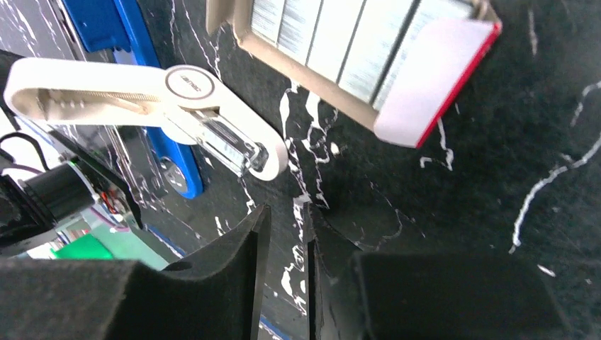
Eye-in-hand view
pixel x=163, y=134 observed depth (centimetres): 19
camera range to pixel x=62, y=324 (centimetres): 3
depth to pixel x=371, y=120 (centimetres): 9
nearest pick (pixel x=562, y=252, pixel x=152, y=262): pixel x=562, y=252
